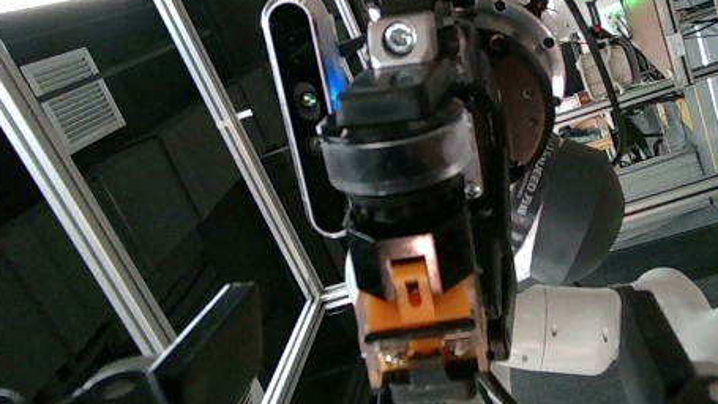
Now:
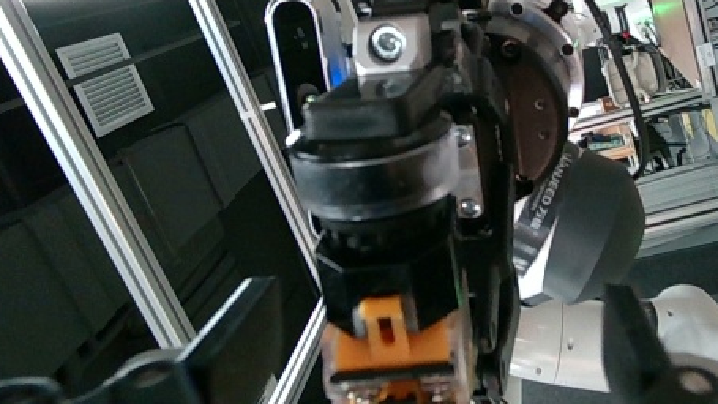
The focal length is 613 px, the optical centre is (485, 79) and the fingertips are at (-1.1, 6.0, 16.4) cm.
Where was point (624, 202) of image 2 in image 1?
[603, 186]
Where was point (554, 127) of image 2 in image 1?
[542, 114]
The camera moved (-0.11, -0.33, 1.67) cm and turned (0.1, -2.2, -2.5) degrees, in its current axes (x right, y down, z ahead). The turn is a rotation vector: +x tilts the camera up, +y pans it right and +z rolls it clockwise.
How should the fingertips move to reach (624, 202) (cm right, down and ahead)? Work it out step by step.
In image 1: (603, 186)
Lens distortion: small
Without the rotation = (603, 186) rotated by (-0.1, 2.2, 2.5) degrees = (623, 194)
Disparity in y = 194 - 202 = -8 px, too small to triangulate
Depth: about 36.9 cm
Right of the camera = (x - centre x) * depth / focal length = (624 - 485) * 36.9 / 613 = 8.4 cm
Down from the camera = (y - centre y) * depth / focal length = (202 - 79) * 36.9 / 613 = 7.4 cm
From the fingertips = (right, down, depth) - fingertips = (8.4, 7.4, 36.9) - (-1.1, 6.0, 16.4) = (9.5, 1.4, 20.5) cm
Between the fingers? no
